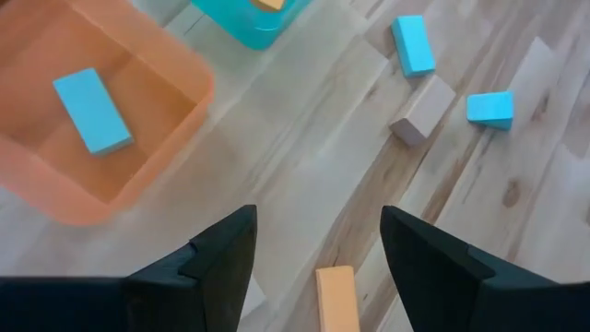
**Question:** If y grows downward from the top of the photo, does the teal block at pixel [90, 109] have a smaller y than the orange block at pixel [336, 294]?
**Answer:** yes

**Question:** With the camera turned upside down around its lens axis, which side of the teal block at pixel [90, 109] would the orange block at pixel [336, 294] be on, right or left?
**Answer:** left

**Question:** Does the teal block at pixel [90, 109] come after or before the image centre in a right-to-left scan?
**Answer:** after

